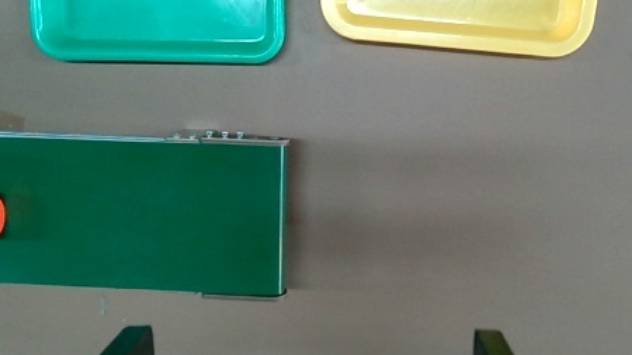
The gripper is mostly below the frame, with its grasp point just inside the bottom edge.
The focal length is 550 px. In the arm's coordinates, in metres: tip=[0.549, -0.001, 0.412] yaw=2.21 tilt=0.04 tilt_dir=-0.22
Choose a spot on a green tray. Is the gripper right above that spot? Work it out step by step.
Green tray: pixel (162, 213)
Where the gripper would land: (351, 147)
Gap right in the image ≈ -0.180 m
Gap up in the image ≈ -0.052 m
Image right, in the arm's axes = (cos(yaw), sin(yaw)) = (cos(2.21), sin(2.21)) = (-0.597, 0.803)
Image up, in the arm's axes = (-sin(yaw), cos(yaw)) = (-0.803, -0.597)
Move = gap right × image right + gap up × image up = -0.180 × (-0.597, 0.803) + (-0.052) × (-0.803, -0.597) = (0.149, -0.113) m
Goal = tip + move = (0.549, -0.001) + (0.149, -0.113) = (0.698, -0.114) m
Length of the move = √(0.149² + (-0.113)²) = 0.187 m
Lined up (within 0.02 m)? 0.187 ≥ 0.02, so no
